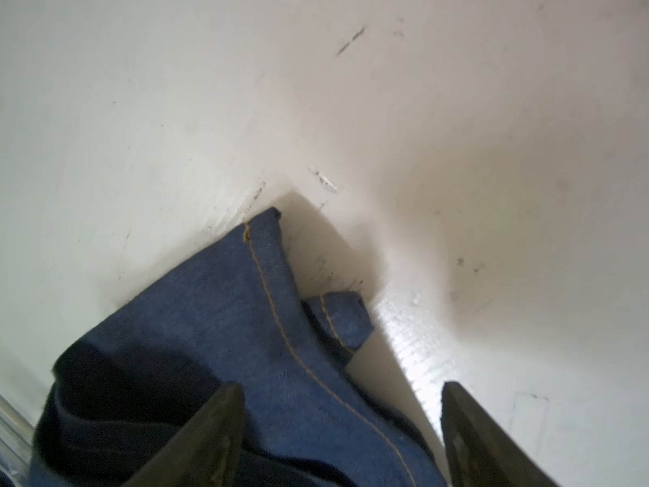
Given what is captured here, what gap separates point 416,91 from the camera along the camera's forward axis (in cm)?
8.9

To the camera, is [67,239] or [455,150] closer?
[455,150]

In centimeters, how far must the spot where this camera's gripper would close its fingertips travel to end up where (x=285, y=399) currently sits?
3.7

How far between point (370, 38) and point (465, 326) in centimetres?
10.4

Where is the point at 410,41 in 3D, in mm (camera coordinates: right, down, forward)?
(28, -61, 85)

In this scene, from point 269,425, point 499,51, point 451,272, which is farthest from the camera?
point 269,425

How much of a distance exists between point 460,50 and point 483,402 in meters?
0.126

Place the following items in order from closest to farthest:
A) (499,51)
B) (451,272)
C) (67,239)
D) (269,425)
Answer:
(499,51) → (451,272) → (269,425) → (67,239)

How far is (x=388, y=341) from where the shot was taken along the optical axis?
0.118 m

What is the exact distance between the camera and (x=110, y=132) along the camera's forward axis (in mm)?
132

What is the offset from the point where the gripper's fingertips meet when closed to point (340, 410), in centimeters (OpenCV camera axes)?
(0.1, 1.5, 2.0)

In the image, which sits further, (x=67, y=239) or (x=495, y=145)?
(x=67, y=239)

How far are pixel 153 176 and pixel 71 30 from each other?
0.210 feet

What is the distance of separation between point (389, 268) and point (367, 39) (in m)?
0.076

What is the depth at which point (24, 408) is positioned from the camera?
238mm

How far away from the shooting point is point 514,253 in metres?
0.092

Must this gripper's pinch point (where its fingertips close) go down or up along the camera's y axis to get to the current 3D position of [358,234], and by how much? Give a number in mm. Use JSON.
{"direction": "up", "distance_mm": 54}

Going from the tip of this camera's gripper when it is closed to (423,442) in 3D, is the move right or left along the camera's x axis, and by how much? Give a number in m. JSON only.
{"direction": "right", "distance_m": 0.040}

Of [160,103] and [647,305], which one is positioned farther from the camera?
[160,103]

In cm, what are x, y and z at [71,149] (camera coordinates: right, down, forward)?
(-12.4, -4.3, 14.3)

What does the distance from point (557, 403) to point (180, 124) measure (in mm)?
188

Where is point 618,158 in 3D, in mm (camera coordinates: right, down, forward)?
(89, -24, 76)

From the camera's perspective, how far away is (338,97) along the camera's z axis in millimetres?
97

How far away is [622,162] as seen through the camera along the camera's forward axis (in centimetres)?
7.6

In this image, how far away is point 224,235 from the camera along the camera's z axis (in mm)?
122

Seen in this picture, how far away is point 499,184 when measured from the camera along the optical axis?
3.46 inches
